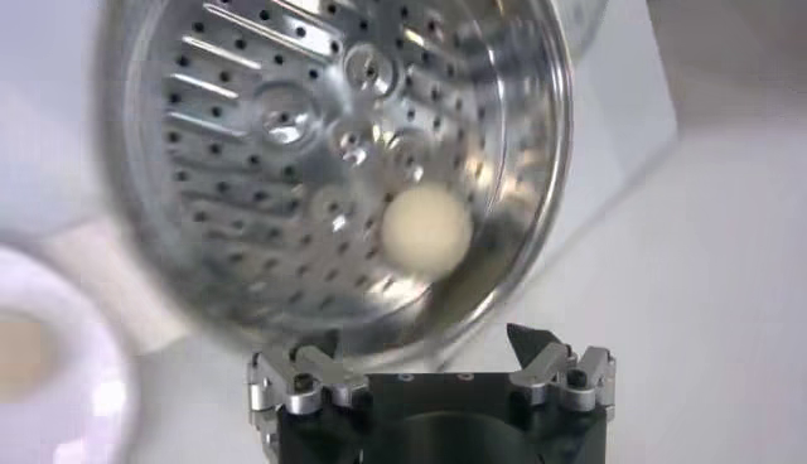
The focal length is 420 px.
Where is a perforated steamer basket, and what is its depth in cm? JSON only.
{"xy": [286, 109], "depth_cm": 28.6}
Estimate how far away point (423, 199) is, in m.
0.30
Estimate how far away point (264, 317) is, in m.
0.29
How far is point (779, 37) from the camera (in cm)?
77.5
